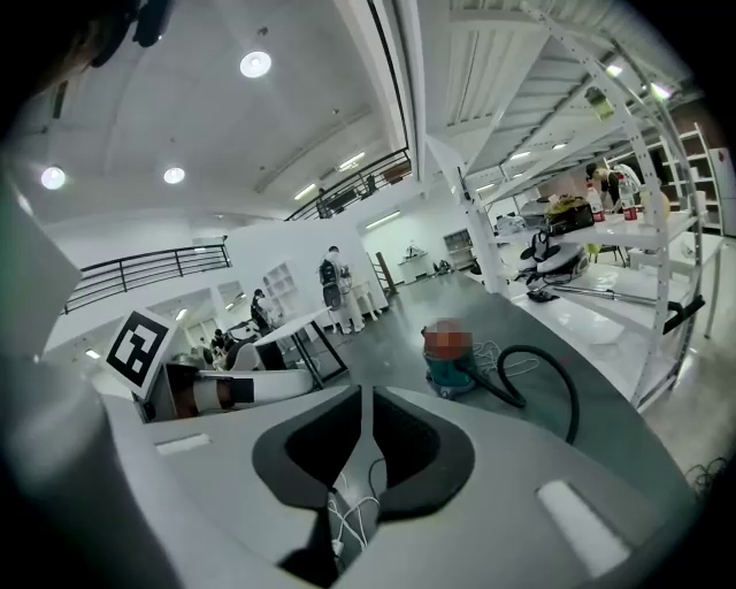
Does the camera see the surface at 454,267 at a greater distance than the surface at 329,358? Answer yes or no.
yes
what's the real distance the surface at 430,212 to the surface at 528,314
roughly 4.93 meters
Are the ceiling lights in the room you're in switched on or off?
Switched on
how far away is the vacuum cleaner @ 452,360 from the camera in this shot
Roughly 0.93 meters.
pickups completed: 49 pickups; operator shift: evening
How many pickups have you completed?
49 pickups
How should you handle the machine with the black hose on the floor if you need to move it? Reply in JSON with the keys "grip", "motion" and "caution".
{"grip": "hold the body firmly, not the hose", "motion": "move it slowly and keep it upright", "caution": "keep the hose and any loose cable from snagging"}
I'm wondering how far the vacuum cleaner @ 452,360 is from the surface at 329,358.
approx 1.94 meters
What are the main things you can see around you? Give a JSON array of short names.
["vacuum cleaner", "black hose", "white metal shelving", "bottles", "black and white square marker", "table", "people", "railing", "ceiling lights", "white cables"]
